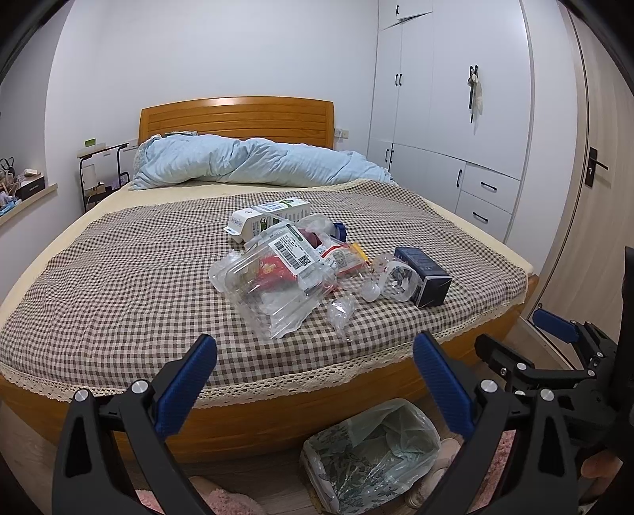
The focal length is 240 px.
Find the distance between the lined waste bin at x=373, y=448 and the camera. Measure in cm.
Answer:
approx. 50.1 centimetres
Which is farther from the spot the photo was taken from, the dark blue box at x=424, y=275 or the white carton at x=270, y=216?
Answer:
the white carton
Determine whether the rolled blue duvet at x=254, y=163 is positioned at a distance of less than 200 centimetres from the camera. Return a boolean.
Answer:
true
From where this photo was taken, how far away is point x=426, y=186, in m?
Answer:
approx. 1.618 metres
